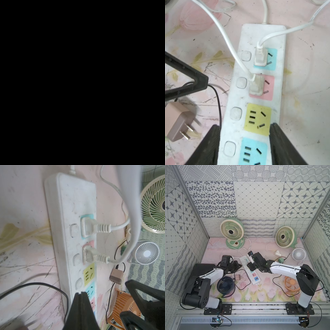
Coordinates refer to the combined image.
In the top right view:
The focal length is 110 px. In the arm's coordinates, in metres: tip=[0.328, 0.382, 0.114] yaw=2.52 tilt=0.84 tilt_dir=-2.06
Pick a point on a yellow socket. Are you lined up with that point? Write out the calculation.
Yellow socket: at (257, 118)
Spot straight below the gripper: (251, 123)
Error right in the picture: about 0.010 m
Error up in the picture: about 0.006 m
Picture right, in the arm's axes = (cos(yaw), sin(yaw)) = (cos(2.52), sin(2.52)) = (-0.813, 0.582)
Picture up, in the arm's axes = (-sin(yaw), cos(yaw)) = (-0.582, -0.813)
Move = error right * picture right + error up * picture up = 0.010 * (-0.813, 0.582) + 0.006 * (-0.582, -0.813) = (-0.012, 0.001) m
New position = tip + move = (0.328, 0.382) + (-0.012, 0.001) = (0.316, 0.383) m
Distance to move = sqrt((-0.012)^2 + 0.001^2) = 0.012 m
Lined up (within 0.02 m)? 0.012 < 0.02, so yes
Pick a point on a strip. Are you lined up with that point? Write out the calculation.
Strip: at (249, 35)
Spot straight below the gripper: (251, 123)
Error right in the picture: about 0.000 m
Error up in the picture: about 0.132 m
Picture right, in the arm's axes = (cos(yaw), sin(yaw)) = (cos(2.52), sin(2.52)) = (-0.813, 0.582)
Picture up, in the arm's axes = (-sin(yaw), cos(yaw)) = (-0.582, -0.813)
Move = error right * picture right + error up * picture up = 0.000 * (-0.813, 0.582) + 0.132 * (-0.582, -0.813) = (-0.077, -0.107) m
New position = tip + move = (0.328, 0.382) + (-0.077, -0.107) = (0.251, 0.275) m
Distance to move = sqrt((-0.077)^2 + (-0.107)^2) = 0.132 m
Lined up (within 0.02 m)? 0.132 >= 0.02, so no
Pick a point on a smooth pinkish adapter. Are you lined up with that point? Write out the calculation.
Smooth pinkish adapter: at (173, 123)
Spot straight below the gripper: (251, 123)
Error right in the picture: about -0.124 m
Error up in the picture: about -0.002 m
Picture right, in the arm's axes = (cos(yaw), sin(yaw)) = (cos(2.52), sin(2.52)) = (-0.813, 0.582)
Picture up, in the arm's axes = (-sin(yaw), cos(yaw)) = (-0.582, -0.813)
Move = error right * picture right + error up * picture up = -0.124 * (-0.813, 0.582) + (-0.002) * (-0.582, -0.813) = (0.102, -0.071) m
New position = tip + move = (0.328, 0.382) + (0.102, -0.071) = (0.430, 0.311) m
Distance to move = sqrt(0.102^2 + (-0.071)^2) = 0.124 m
Lined up (within 0.02 m)? 0.124 >= 0.02, so no
